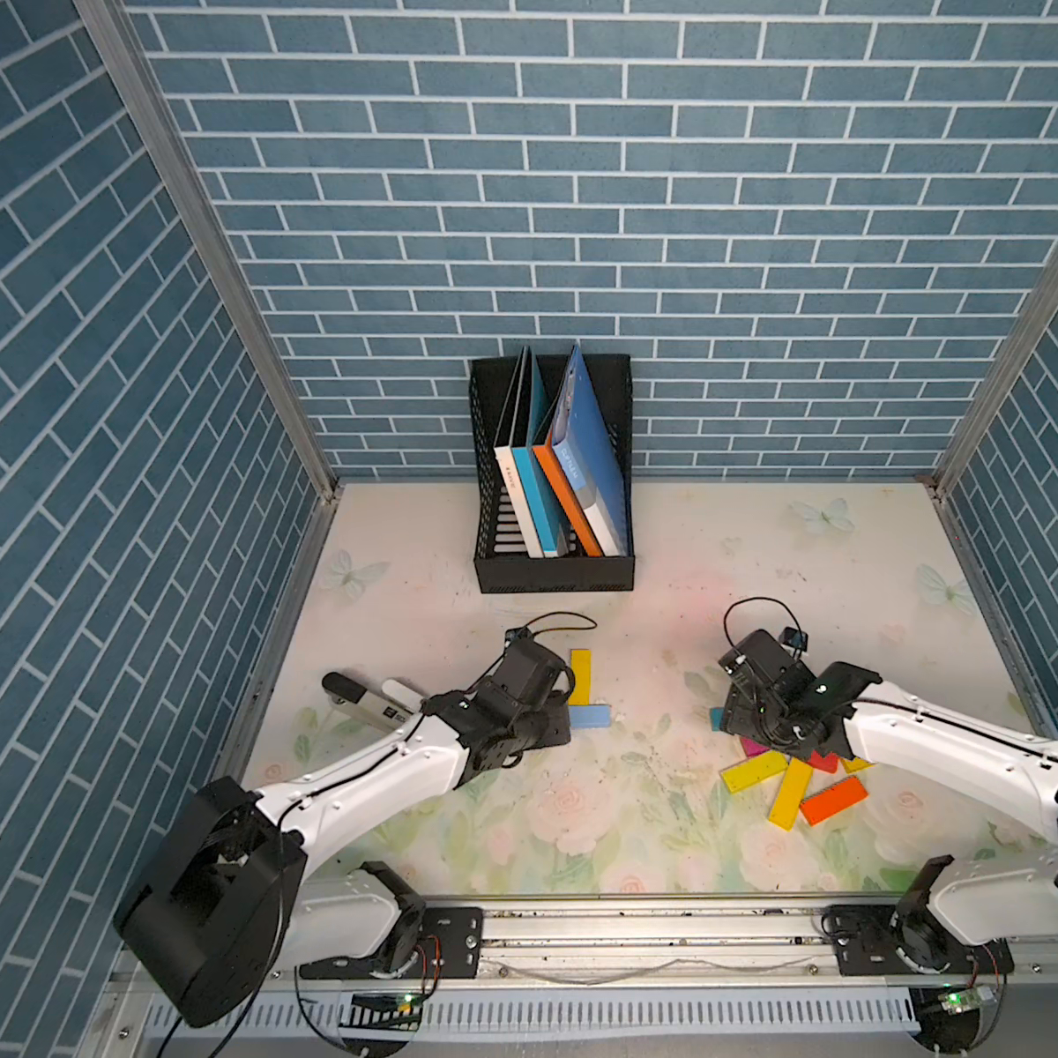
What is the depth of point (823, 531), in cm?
117.5
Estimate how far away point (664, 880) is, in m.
0.802
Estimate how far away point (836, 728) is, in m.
0.598
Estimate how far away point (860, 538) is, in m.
1.168
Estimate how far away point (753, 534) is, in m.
1.165
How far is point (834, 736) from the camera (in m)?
0.611
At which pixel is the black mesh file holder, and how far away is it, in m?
(554, 488), 0.920 m
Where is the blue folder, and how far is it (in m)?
(593, 472), 0.965 m
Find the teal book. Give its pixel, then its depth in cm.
(538, 484), 89.8 cm
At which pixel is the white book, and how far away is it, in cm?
(508, 461), 86.0 cm
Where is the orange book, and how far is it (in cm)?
(591, 549), 101.3 cm
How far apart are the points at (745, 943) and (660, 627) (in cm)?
44.9
